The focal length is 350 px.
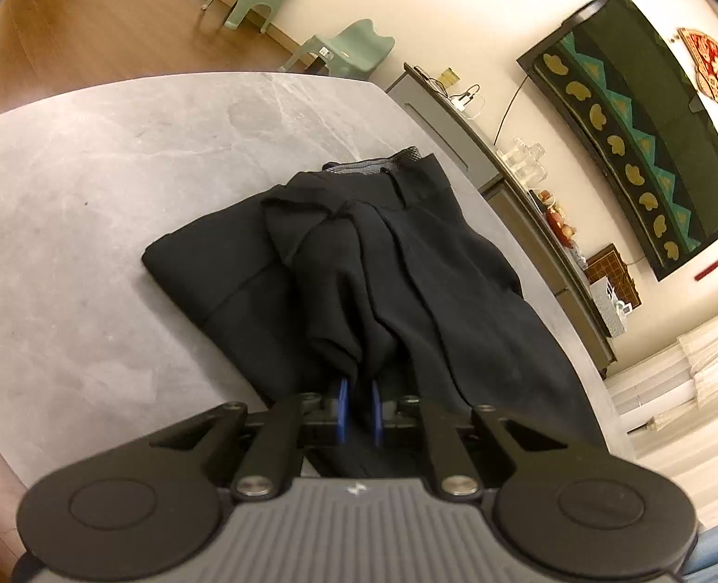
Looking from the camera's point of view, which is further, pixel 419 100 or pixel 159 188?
pixel 419 100

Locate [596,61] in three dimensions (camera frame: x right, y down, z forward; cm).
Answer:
(106.7, -105.3, 98.5)

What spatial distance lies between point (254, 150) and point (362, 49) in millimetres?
1589

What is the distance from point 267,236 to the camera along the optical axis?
0.177 meters

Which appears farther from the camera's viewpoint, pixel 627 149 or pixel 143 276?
pixel 627 149

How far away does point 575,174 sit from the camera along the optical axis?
1356 millimetres

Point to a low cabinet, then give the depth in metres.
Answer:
(453, 125), 1.258 metres

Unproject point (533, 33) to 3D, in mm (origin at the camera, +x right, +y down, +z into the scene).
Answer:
(818, -1226, 1104)

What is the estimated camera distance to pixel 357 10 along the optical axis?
1367 millimetres

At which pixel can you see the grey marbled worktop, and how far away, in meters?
(102, 185), 0.128 meters

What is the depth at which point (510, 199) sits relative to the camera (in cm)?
129.2

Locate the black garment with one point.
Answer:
(365, 268)

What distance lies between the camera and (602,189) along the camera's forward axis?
51.95 inches

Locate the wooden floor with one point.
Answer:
(102, 41)

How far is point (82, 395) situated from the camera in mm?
88

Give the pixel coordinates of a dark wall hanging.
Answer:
(634, 120)

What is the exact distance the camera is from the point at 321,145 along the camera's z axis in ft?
0.970

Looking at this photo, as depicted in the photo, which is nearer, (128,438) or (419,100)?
(128,438)

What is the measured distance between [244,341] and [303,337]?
0.029 meters

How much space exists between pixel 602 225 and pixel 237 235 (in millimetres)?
1820

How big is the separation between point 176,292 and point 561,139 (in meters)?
1.740

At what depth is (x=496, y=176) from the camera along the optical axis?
1.286 metres
